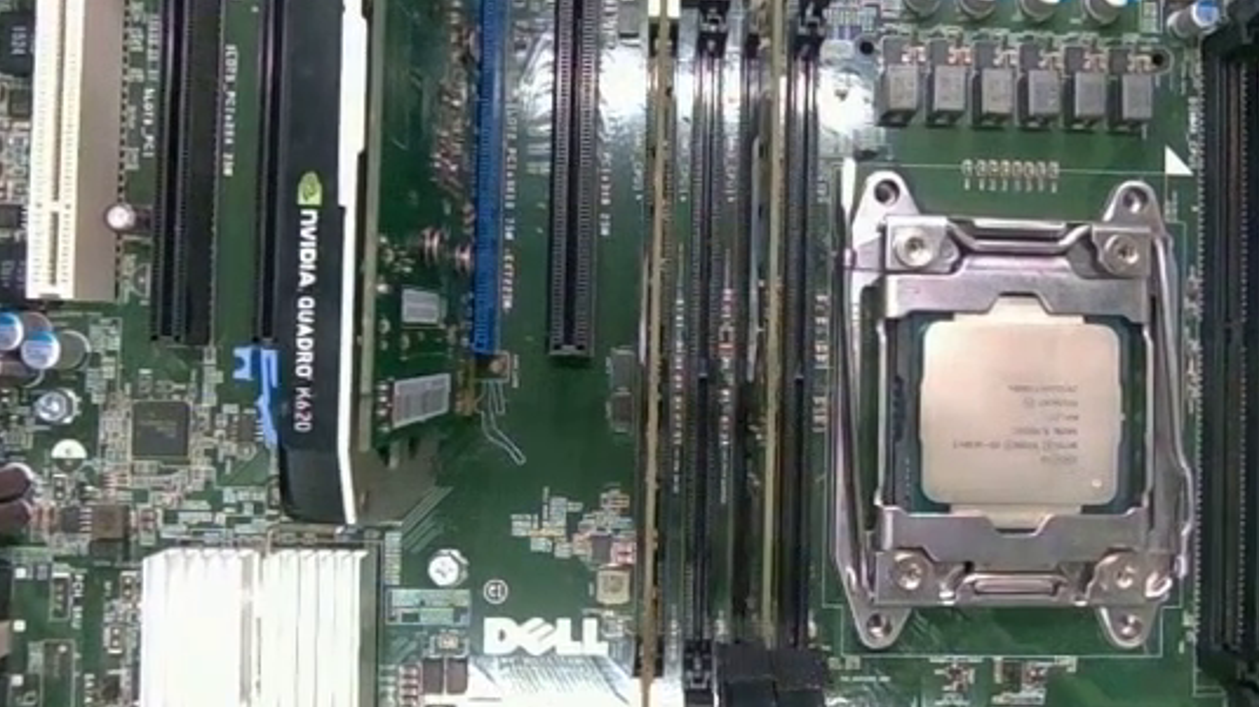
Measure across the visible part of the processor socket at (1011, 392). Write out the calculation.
Real size ≈ 8.3 cm
Endpoints: (1011, 219), (1011, 604)
Apparent size = 604 - 219 = 385 px
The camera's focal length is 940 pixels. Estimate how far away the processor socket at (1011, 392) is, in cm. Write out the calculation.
Depth = focal length · real size / apparent size = 940 · 8.3 / 385 = 20.3 cm
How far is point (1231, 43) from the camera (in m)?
0.198
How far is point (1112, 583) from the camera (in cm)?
19.9
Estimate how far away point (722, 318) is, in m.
0.200
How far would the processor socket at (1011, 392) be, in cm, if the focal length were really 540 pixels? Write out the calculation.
Depth = focal length · real size / apparent size = 540 · 8.3 / 385 = 11.6 cm
